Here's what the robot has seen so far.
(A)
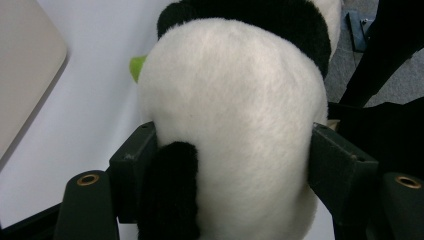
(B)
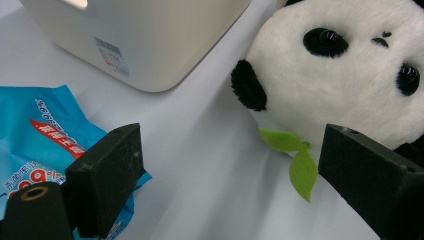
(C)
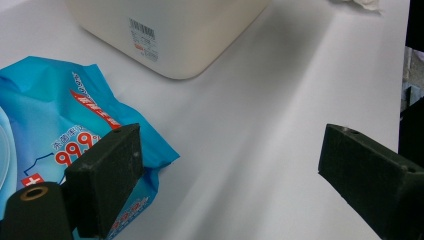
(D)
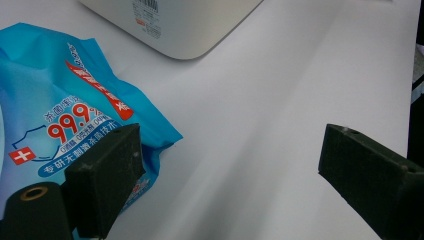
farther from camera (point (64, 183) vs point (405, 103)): point (405, 103)
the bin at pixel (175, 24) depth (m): 0.166
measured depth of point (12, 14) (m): 0.211
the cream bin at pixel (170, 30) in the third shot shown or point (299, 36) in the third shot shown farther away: point (299, 36) in the third shot shown
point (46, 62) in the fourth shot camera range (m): 0.106
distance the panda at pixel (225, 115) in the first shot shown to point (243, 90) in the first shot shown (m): 0.010
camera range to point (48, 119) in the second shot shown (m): 0.144
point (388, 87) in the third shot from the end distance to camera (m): 0.118
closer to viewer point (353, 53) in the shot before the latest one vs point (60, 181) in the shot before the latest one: point (60, 181) in the shot before the latest one
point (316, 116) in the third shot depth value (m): 0.227
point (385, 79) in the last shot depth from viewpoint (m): 0.248
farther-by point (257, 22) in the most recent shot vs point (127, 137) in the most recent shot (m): 0.183
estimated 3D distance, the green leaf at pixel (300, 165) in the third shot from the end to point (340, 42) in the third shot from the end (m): 0.080
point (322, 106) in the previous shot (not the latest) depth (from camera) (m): 0.236
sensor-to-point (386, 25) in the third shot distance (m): 0.337
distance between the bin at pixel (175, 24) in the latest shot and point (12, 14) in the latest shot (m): 0.175
